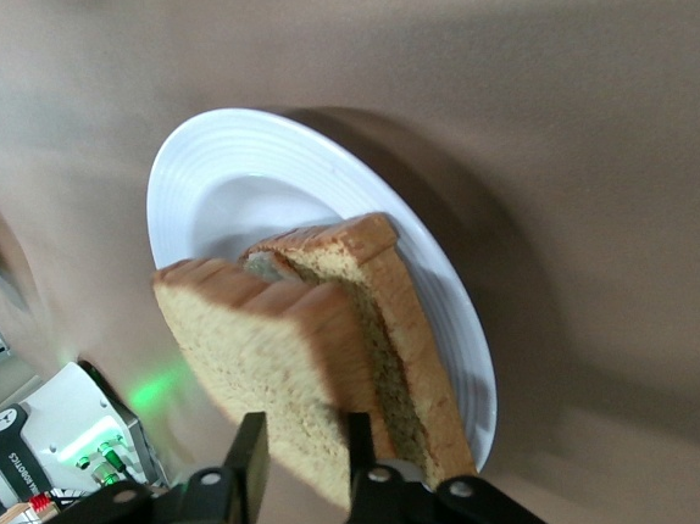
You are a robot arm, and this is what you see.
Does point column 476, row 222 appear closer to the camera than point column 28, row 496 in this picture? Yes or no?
yes
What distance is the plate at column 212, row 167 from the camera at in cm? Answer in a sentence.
It's 22.1 centimeters away.
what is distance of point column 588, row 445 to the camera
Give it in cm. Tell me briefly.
Looks like 19.9 centimeters.
